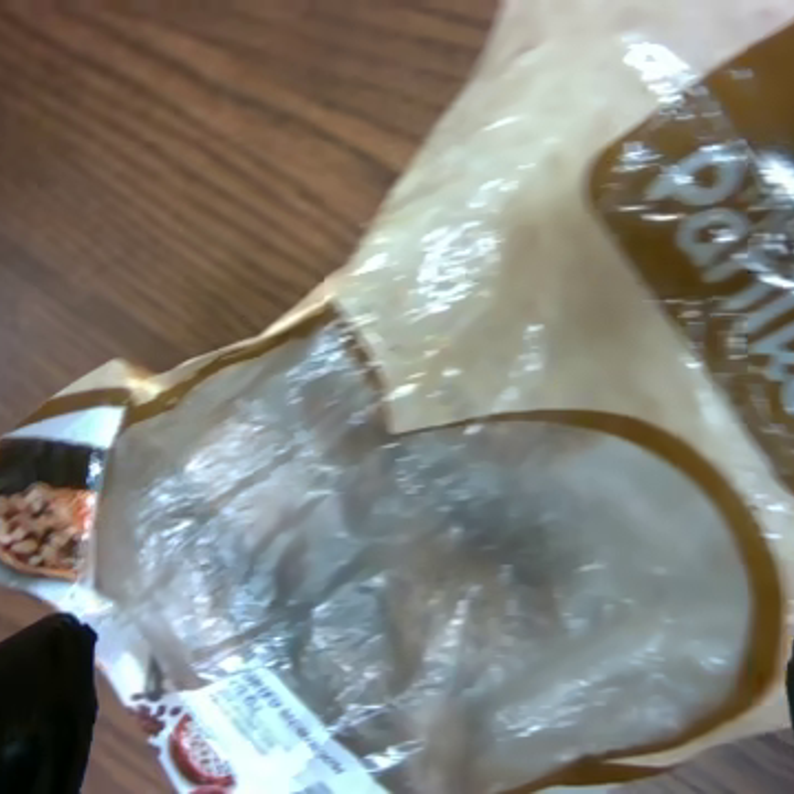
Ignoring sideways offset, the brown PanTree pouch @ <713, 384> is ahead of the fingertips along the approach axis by 4 centimetres.
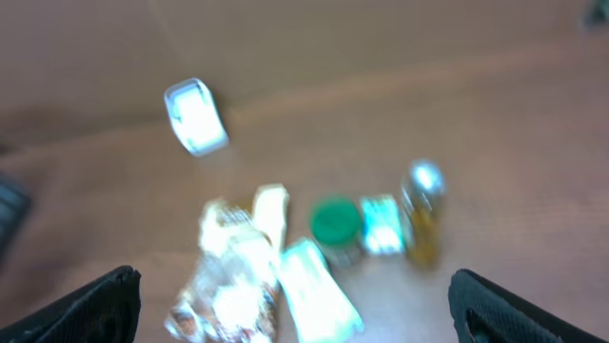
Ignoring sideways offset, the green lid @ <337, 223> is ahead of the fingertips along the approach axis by 25 centimetres.
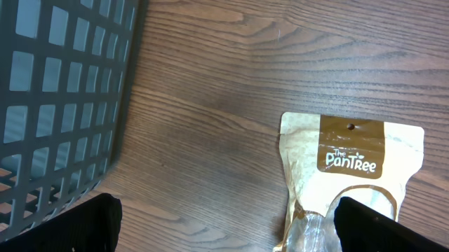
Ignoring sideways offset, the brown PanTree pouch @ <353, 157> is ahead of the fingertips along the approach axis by 14 centimetres.
